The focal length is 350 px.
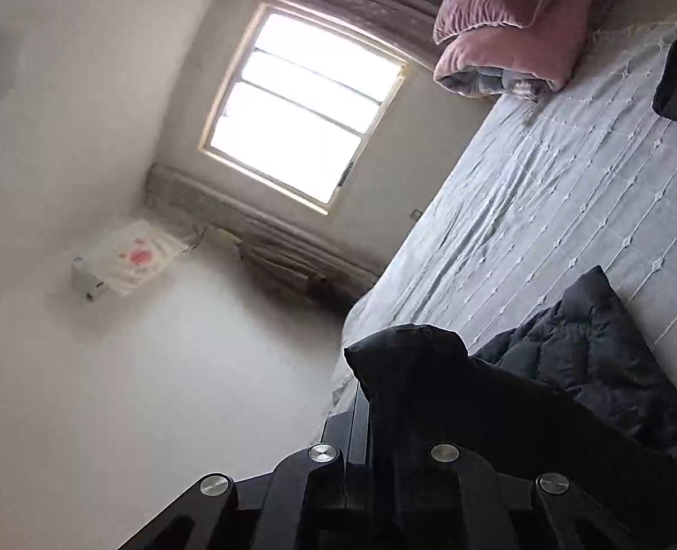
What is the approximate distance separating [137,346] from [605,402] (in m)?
2.14

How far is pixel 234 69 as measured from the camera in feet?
8.14

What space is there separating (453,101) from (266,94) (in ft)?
4.88

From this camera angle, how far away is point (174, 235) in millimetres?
2658

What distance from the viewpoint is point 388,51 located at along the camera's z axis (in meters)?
2.19

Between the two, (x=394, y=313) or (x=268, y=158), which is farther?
(x=268, y=158)

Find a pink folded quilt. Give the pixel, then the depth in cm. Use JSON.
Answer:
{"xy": [515, 16], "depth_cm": 56.1}

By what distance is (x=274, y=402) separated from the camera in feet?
6.64

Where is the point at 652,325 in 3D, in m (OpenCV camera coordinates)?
(0.284, 0.043, 0.226)

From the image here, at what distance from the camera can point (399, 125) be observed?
245.5 cm

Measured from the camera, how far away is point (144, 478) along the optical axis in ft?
4.15

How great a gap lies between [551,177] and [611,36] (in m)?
0.43

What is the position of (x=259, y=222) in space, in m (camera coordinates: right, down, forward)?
(-0.651, -0.426, 2.814)

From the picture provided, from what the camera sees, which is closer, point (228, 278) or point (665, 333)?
point (665, 333)

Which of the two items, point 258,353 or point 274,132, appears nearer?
point 258,353

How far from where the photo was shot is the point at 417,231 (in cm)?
154.0

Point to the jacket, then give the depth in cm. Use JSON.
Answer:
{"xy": [582, 366], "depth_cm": 26.6}

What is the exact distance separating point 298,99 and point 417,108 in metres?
0.95

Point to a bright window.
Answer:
(296, 107)

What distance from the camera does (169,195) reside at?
282.7 centimetres
